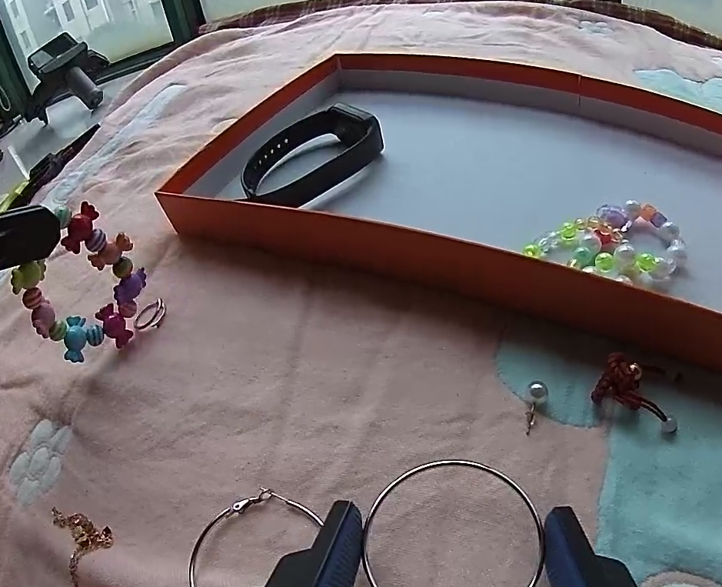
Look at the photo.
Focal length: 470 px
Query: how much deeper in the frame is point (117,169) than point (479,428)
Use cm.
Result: The gap is 21.5cm.
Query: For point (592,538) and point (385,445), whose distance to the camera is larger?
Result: The farther one is point (385,445).
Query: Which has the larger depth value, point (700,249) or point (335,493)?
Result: Point (700,249) is the farther one.
